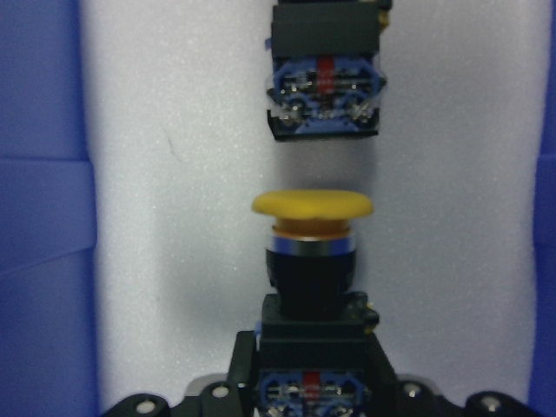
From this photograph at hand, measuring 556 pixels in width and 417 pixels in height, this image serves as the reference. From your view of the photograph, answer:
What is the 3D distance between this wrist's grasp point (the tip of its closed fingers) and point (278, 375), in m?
0.039

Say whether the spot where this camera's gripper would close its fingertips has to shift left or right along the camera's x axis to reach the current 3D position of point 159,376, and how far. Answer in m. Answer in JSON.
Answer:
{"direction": "left", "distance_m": 0.062}

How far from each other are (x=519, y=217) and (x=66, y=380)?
180 mm

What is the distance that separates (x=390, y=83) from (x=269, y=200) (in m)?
0.066

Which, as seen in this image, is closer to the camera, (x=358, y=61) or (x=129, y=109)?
(x=358, y=61)

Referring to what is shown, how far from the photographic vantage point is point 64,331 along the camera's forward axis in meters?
0.143

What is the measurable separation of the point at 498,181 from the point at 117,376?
0.171 metres

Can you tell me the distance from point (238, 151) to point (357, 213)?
0.179ft

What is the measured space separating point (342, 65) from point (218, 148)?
0.194 feet

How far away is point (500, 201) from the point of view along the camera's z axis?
156 mm

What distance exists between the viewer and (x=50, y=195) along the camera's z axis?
13.4 centimetres

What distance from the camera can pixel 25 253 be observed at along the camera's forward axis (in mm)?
123

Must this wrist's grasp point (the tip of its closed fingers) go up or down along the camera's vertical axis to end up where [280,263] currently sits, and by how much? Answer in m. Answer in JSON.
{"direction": "up", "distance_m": 0.040}

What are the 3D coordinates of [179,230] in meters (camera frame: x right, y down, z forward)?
(-0.040, 0.008, 0.161)

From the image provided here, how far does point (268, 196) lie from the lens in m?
0.136

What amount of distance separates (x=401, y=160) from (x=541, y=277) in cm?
6.9

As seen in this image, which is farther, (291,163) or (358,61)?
(291,163)

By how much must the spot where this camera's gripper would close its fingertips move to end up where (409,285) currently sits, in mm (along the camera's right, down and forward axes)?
(39, -27, 1)

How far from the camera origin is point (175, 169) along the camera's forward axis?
0.158 m

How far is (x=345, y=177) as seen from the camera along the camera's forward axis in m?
0.157

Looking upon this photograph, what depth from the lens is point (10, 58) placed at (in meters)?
0.118

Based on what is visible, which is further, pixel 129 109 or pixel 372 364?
pixel 129 109

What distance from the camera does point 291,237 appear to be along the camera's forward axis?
127 millimetres

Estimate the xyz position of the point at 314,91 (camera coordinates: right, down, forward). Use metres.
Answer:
(0.010, -0.036, 0.123)

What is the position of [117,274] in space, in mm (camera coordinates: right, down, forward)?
(-65, 26, 162)
